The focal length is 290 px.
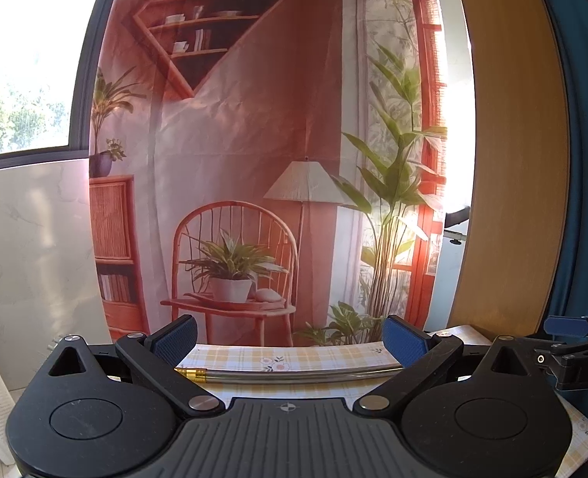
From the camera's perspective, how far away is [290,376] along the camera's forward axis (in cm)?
52.0

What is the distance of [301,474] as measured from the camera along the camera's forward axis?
3.9cm

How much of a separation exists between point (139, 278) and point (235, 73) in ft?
2.418

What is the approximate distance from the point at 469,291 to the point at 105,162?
4.082ft

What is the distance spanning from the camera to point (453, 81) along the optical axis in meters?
0.795

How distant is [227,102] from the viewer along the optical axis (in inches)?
30.94

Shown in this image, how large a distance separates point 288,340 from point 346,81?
876 millimetres

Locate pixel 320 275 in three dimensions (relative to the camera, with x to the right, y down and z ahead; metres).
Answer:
(0.087, 0.117, 0.928)

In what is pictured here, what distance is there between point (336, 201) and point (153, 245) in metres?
0.602

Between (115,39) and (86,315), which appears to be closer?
(115,39)

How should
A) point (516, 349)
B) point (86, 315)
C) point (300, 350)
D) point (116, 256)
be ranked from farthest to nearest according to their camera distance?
point (86, 315)
point (116, 256)
point (300, 350)
point (516, 349)

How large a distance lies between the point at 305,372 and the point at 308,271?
425 millimetres

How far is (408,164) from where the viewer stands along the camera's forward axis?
852 mm

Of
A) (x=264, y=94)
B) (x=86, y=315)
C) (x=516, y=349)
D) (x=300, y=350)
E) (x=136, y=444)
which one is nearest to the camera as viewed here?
(x=136, y=444)

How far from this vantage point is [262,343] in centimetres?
96.5

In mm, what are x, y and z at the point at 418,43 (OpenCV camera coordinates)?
(428, -674, 759)

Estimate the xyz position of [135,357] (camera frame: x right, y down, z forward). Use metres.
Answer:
(-0.050, 0.037, 0.076)

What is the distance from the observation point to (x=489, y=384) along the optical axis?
0.186 ft

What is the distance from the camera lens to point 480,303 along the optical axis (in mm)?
742

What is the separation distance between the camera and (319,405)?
0.194ft

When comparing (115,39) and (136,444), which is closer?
(136,444)

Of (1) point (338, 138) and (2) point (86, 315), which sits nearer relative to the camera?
(1) point (338, 138)

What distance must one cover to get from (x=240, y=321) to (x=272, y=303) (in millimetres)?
130
